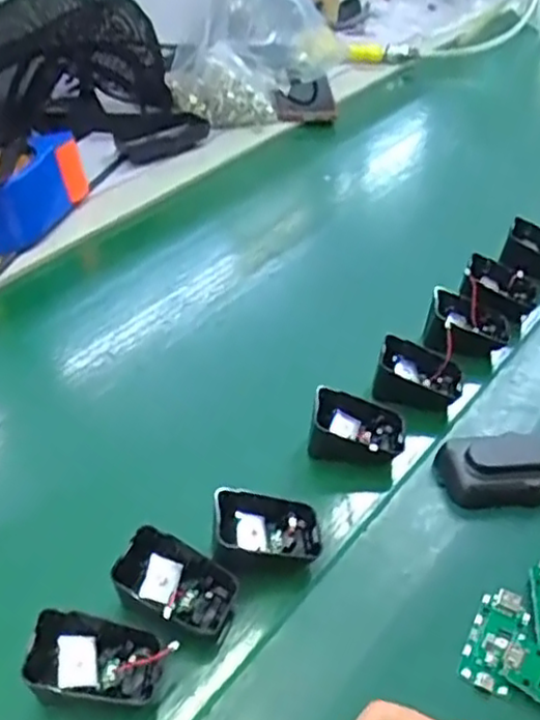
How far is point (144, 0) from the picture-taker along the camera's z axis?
1908 mm

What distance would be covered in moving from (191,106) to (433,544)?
2.164 feet

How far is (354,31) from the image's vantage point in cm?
120.4

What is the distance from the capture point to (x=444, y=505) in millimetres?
477

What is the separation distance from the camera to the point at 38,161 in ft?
2.265

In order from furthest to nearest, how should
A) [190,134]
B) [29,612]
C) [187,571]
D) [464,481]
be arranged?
[190,134] → [29,612] → [464,481] → [187,571]

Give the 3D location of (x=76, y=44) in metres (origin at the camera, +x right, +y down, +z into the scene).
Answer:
(-0.241, -0.390, 0.927)

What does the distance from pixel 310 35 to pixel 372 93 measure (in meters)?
0.266

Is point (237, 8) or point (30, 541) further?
point (237, 8)

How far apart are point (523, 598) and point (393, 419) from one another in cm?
15.4

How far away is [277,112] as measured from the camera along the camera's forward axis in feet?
3.026

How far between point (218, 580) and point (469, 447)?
0.196 m

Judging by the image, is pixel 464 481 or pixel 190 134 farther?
pixel 190 134

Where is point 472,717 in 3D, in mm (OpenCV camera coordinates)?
(112, 198, 380)

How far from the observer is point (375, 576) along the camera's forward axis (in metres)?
0.434

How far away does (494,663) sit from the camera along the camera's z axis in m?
0.395

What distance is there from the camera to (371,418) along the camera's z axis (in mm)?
523

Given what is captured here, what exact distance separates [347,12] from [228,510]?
102.7 cm

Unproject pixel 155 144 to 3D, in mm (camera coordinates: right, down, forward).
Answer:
(-129, -241, 831)

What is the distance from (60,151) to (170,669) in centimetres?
50.9

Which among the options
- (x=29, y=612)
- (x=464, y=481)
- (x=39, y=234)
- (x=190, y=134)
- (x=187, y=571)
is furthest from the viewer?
(x=190, y=134)

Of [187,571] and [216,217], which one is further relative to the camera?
[216,217]

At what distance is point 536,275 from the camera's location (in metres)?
0.695
